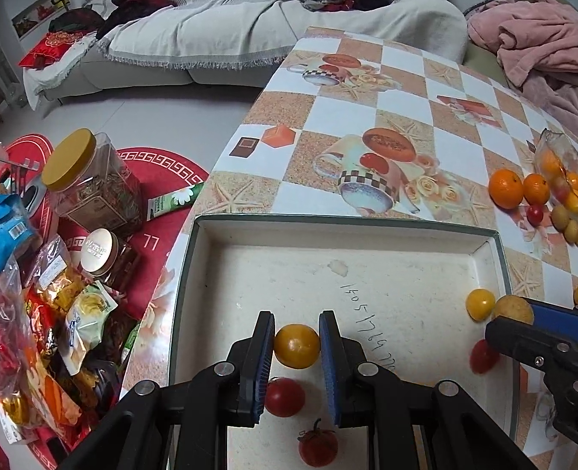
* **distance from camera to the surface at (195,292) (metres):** 0.150
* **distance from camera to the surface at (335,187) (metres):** 0.204
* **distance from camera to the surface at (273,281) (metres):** 0.167
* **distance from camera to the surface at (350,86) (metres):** 0.272
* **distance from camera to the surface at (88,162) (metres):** 0.277
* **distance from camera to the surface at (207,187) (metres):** 0.208
